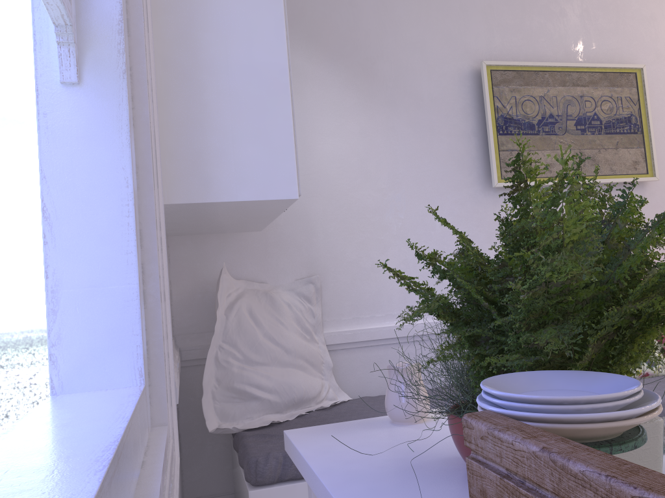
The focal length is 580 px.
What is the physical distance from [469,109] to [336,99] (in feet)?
2.24

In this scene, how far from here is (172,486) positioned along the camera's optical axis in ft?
3.67

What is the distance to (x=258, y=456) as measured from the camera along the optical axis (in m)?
1.77

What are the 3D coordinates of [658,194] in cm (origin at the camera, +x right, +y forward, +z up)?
(176, 311, 29)

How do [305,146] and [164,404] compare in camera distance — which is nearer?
[164,404]

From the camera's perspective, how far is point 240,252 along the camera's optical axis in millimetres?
2525

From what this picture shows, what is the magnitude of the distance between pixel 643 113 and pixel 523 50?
73 centimetres

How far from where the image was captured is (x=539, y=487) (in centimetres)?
42

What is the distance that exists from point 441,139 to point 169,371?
6.20 ft

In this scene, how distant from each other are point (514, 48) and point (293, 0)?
3.80 ft

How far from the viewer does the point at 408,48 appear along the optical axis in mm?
2811

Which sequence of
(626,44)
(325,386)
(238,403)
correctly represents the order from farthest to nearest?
(626,44), (325,386), (238,403)

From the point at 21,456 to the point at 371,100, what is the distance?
233cm

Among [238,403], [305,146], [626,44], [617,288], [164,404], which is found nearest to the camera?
[617,288]

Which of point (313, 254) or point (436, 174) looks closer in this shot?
point (313, 254)

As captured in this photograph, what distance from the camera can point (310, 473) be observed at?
3.84ft

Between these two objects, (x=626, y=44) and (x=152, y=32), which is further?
(x=626, y=44)

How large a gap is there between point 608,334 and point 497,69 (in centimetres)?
246

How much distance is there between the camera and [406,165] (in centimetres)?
276

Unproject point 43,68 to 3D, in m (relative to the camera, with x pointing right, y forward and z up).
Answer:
(-0.60, 1.20, 0.38)

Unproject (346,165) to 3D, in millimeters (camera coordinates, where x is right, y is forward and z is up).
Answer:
(65, 2680, 388)

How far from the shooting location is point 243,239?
253 cm

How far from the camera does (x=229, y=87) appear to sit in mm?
1616
